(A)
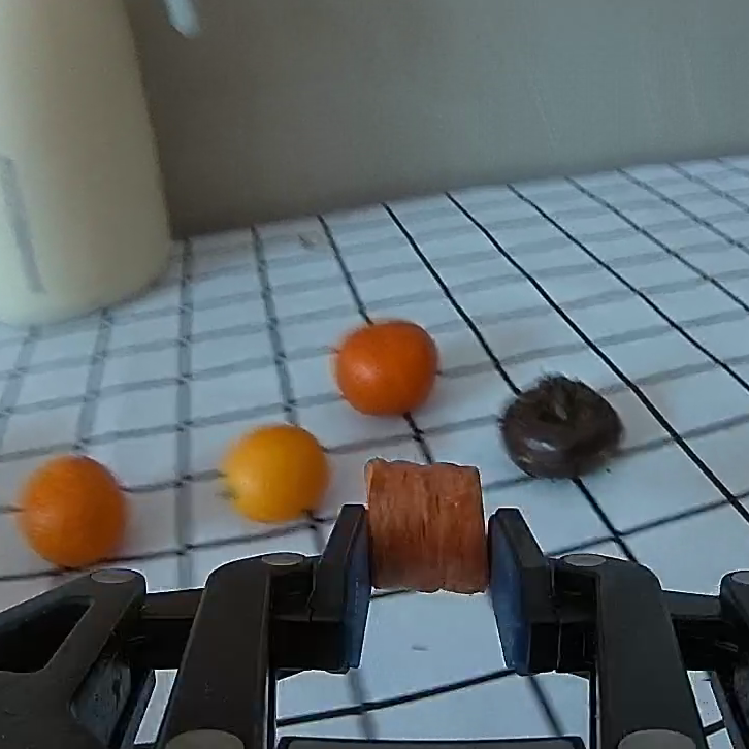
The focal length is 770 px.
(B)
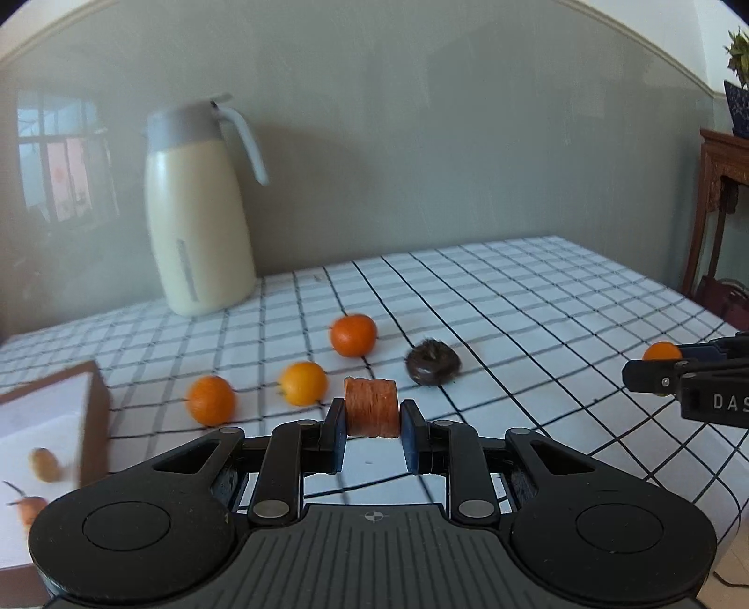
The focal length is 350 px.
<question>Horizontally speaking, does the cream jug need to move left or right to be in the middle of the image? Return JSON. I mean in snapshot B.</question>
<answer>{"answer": "right"}</answer>
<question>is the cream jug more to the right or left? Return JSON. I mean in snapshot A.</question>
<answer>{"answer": "left"}</answer>
